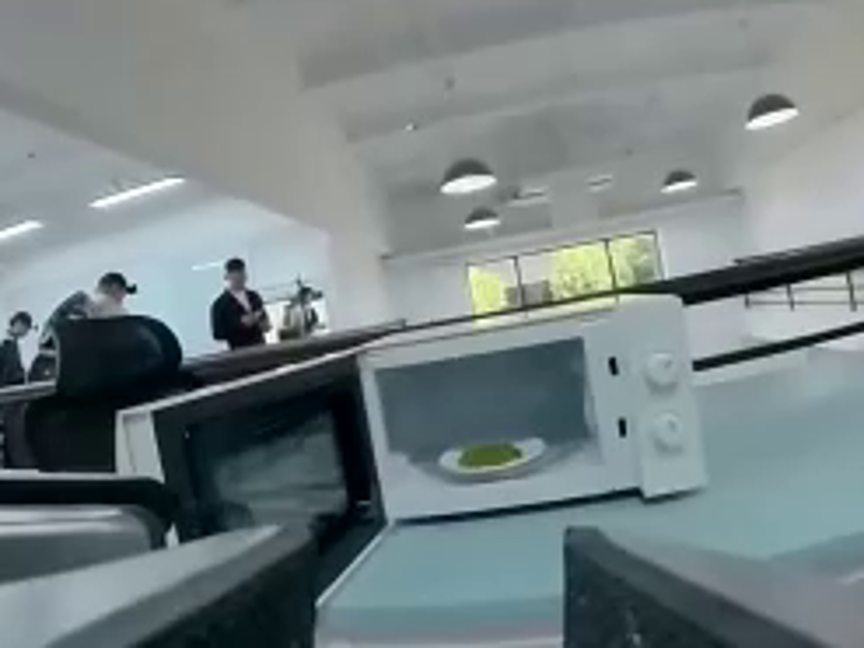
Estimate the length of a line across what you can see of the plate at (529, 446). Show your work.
Physical size: about 14.6 cm
Opposite edges: (443, 469), (543, 452)
Size in the image = sqrt((543 - 443)^2 + (469 - 452)^2) = 101 px
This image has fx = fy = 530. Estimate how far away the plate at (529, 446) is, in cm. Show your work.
Depth = focal length * physical size / size in the image = 530 * 14.6 / 101 = 76.6 cm
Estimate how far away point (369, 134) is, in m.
5.478
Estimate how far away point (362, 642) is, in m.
0.492
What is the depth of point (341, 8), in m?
4.091
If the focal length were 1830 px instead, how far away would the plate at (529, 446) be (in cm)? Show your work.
Depth = focal length * physical size / size in the image = 1830 * 14.6 / 101 = 264.5 cm
